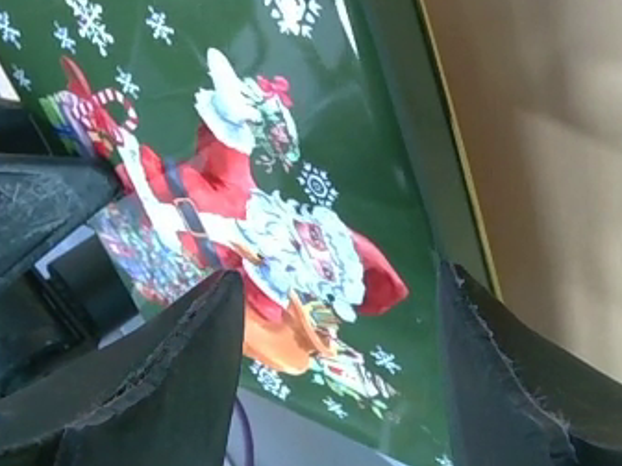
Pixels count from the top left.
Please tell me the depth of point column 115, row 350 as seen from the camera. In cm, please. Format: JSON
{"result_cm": 10.3}

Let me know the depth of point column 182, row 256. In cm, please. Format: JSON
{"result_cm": 24.1}

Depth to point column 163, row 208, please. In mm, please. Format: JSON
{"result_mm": 230}

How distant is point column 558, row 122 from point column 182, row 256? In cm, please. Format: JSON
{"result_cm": 12.7}

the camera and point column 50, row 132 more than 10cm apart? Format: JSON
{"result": true}

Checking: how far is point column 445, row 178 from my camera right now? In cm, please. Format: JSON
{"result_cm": 15.6}

